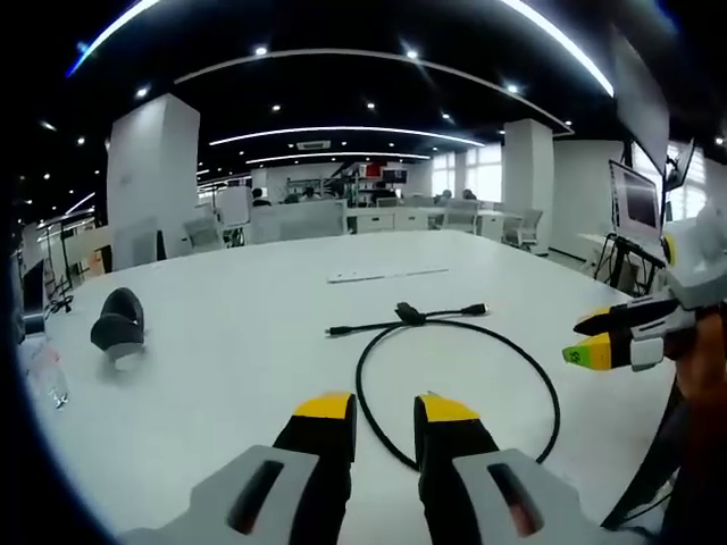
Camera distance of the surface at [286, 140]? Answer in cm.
467.5 cm
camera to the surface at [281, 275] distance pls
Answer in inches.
22.3 in
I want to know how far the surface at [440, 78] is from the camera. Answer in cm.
253.8 cm
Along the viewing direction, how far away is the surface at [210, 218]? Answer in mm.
1904 mm
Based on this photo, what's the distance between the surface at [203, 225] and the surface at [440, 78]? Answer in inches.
144.2 in
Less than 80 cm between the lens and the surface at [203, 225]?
No
